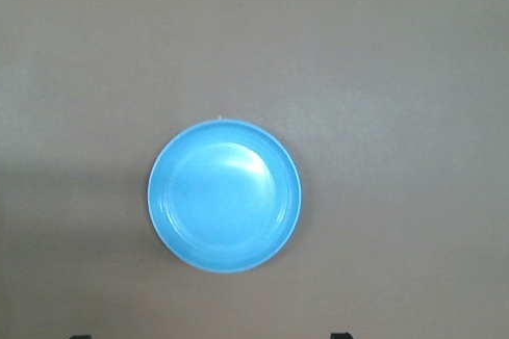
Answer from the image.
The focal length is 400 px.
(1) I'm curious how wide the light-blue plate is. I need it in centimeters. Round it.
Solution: 20 centimeters.
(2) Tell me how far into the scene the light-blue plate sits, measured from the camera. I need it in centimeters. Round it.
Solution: 53 centimeters.
